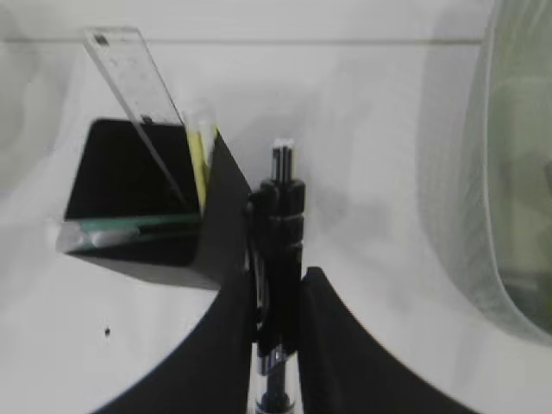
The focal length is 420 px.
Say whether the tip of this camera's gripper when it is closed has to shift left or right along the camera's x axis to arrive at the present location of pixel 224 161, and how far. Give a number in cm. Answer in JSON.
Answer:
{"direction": "left", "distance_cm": 2.9}

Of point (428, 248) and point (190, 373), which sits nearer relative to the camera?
point (190, 373)

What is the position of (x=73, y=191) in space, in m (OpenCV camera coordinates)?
(-0.106, 0.000, 0.222)

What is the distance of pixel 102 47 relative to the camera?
181mm

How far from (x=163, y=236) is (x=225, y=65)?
180mm

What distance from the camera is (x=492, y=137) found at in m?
0.297

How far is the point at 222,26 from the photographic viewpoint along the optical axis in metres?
0.373

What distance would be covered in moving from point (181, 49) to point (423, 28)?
204mm

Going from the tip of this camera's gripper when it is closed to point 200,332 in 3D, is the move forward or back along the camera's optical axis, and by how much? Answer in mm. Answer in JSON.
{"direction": "back", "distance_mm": 38}

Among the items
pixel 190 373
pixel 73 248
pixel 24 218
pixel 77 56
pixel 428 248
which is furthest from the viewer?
pixel 77 56

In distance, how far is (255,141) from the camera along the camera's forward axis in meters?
0.333

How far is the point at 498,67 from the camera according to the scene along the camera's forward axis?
0.980 ft

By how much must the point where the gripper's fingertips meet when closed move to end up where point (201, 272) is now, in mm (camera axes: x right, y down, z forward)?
(-39, 17, 100)

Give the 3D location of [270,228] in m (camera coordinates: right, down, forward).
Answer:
(-0.002, 0.009, 0.107)

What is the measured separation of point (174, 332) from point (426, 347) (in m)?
0.166

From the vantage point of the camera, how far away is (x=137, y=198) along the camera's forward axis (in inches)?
9.76

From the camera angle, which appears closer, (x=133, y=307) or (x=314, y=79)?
(x=133, y=307)

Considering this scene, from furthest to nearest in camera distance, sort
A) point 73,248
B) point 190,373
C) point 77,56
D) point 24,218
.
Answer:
point 77,56
point 24,218
point 73,248
point 190,373

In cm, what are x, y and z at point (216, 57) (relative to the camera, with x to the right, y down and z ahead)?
(-5.3, -11.4, 36.4)

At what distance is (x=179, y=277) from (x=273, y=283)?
15.0cm

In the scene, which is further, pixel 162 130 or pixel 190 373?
pixel 162 130

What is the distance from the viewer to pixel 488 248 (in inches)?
7.55

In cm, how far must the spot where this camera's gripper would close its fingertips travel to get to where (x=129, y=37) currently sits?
11.9

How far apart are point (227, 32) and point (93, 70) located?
0.124 metres

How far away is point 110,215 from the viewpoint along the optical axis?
231 millimetres

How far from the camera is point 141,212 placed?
0.247 meters

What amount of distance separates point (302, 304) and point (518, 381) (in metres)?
0.226
